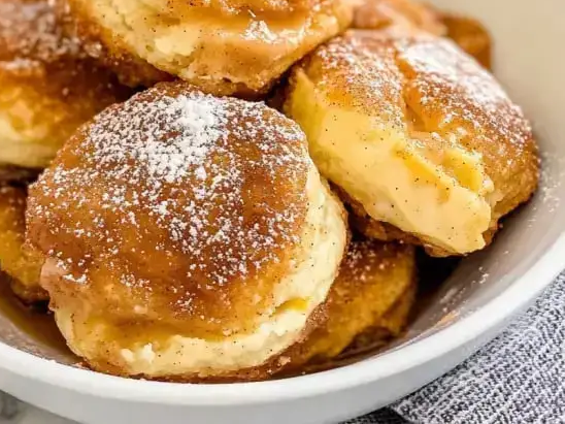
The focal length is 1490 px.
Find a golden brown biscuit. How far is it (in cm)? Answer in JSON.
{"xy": [185, 237], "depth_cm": 28.3}
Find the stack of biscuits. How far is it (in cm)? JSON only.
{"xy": [212, 136], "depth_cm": 29.7}
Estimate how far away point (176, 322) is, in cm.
27.9
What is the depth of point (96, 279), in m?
0.283
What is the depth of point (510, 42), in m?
0.361
